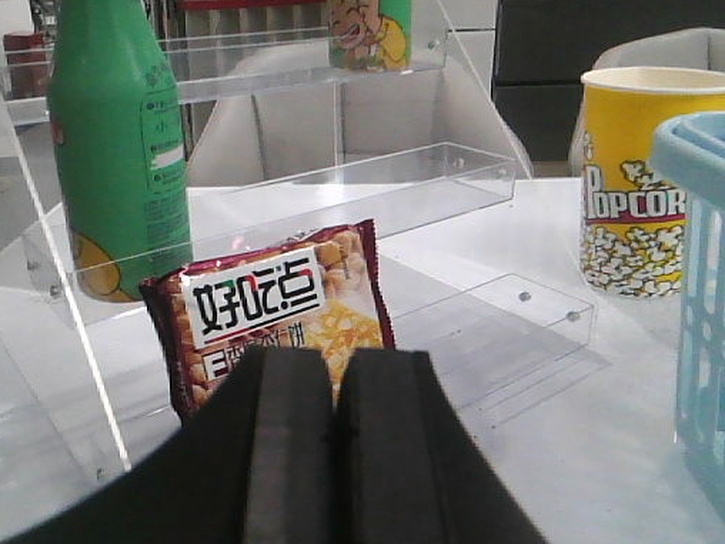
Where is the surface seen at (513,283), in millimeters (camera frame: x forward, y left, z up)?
(635, -135, -10)

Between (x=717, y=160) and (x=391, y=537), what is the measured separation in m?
0.285

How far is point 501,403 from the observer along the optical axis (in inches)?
18.36

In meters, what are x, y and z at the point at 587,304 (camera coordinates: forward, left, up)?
(0.592, -0.186, -0.027)

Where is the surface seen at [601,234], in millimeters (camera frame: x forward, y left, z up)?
(600, -201, 32)

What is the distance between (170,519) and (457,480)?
3.2 centimetres

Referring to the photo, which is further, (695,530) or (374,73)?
(374,73)

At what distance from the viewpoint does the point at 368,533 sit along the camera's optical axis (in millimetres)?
72

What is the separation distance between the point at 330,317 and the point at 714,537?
22.1cm

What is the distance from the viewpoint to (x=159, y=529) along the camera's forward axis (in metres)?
0.068

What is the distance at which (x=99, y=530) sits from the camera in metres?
0.066

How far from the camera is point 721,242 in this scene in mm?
330

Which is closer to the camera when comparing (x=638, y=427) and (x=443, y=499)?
(x=443, y=499)

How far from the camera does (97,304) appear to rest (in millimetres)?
374

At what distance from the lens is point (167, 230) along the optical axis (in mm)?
375

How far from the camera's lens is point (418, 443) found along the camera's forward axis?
8.9 centimetres

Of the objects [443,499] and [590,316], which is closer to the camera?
[443,499]

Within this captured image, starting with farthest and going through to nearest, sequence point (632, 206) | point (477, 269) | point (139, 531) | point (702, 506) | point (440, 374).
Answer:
point (477, 269) > point (632, 206) > point (440, 374) > point (702, 506) > point (139, 531)

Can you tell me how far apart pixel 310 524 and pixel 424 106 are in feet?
3.466

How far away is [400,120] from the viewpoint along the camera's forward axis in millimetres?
1093

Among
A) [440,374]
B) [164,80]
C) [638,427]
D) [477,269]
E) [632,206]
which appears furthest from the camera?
[477,269]

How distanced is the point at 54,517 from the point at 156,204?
1.027 feet

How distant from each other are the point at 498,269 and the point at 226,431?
0.597 meters
